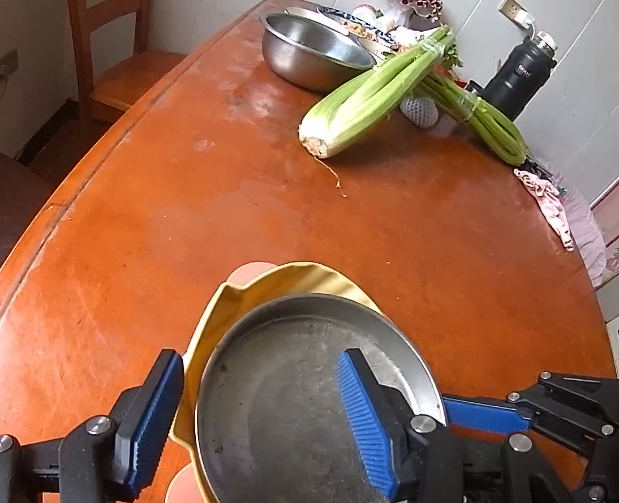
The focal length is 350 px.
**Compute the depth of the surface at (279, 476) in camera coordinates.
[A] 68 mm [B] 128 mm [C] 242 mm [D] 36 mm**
[B] 128 mm

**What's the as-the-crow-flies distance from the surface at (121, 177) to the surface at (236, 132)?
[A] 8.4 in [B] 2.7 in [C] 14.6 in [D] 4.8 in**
[D] 4.8 in

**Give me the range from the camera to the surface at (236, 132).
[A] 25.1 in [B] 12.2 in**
[B] 12.2 in

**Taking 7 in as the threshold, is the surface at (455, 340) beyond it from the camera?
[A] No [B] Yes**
[B] Yes

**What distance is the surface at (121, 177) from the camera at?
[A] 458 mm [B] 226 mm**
[B] 226 mm

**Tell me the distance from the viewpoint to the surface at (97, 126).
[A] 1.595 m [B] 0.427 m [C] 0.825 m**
[C] 0.825 m

